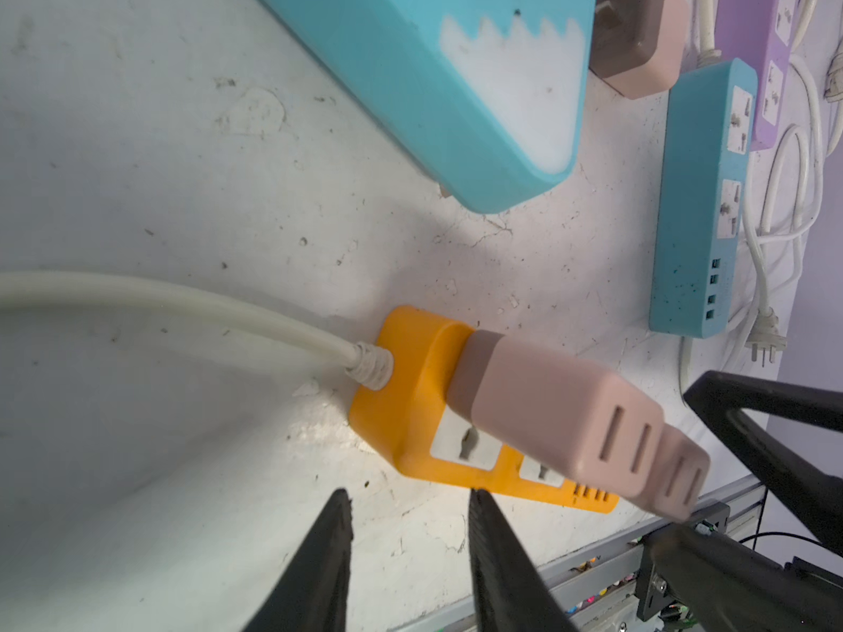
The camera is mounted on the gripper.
| fingertip-to-orange socket strip at (394, 415) distance | 2.7 centimeters |
| the purple power strip at (757, 16) forward separation from fingertips along the approach axis | 22.8 centimeters |
| tool-frame up/down offset to the purple power strip at (757, 16) | 14.1 centimeters up |
